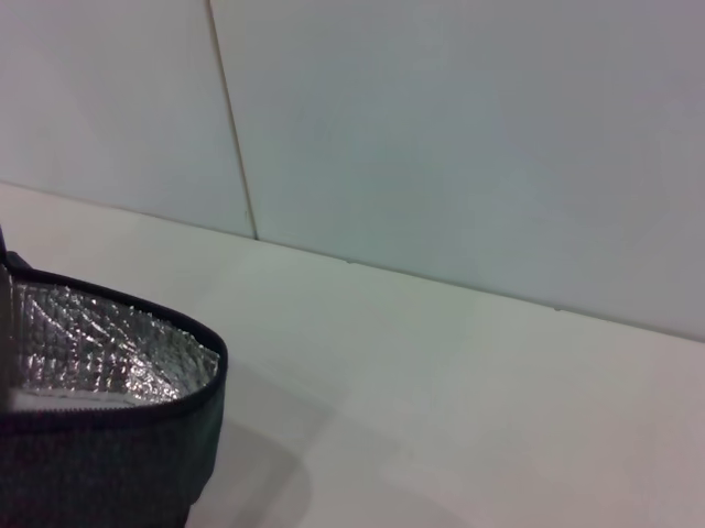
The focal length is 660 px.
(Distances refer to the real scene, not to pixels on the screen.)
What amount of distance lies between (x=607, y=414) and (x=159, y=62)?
30.0cm

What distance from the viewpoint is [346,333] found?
1.138 ft

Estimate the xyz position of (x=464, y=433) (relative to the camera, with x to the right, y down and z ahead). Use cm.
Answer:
(4.5, 7.2, 28.6)

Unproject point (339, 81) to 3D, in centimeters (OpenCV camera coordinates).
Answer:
(-1.0, -9.1, 33.0)

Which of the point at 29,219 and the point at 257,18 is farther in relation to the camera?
the point at 29,219

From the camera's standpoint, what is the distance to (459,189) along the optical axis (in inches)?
13.14

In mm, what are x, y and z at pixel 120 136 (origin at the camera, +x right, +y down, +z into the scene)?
(-155, -83, 435)

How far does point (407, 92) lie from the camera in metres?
0.316

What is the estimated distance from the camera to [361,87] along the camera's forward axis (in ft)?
1.070

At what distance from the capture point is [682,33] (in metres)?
0.249

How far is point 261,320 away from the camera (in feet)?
1.184

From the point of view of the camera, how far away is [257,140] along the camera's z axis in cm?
37.9

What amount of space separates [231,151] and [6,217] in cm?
20.0

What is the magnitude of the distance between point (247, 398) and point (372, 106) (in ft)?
0.506

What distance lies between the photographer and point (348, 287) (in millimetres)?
379

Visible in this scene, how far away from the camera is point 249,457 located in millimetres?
285

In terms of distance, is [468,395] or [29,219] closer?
[468,395]

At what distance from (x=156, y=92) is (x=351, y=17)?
148 millimetres

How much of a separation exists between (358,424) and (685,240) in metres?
0.165

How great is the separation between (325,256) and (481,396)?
142 millimetres
